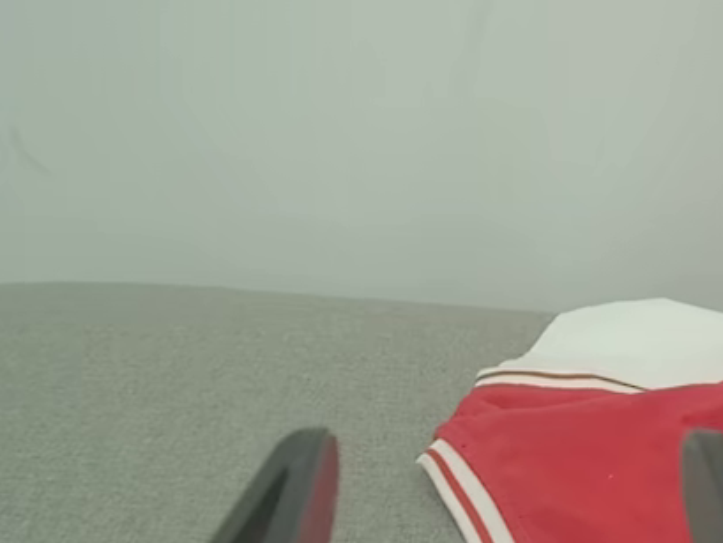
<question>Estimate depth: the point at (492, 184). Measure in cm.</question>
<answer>About 62.0 cm.</answer>
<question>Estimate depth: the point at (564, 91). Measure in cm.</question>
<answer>About 59.2 cm.</answer>
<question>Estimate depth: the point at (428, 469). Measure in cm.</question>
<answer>About 29.5 cm.</answer>
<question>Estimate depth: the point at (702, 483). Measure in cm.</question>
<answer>About 9.4 cm.</answer>
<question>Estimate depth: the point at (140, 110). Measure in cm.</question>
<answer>About 64.1 cm.</answer>
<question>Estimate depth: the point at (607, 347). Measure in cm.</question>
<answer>About 38.0 cm.</answer>
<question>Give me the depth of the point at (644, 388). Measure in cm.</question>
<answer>About 33.9 cm.</answer>
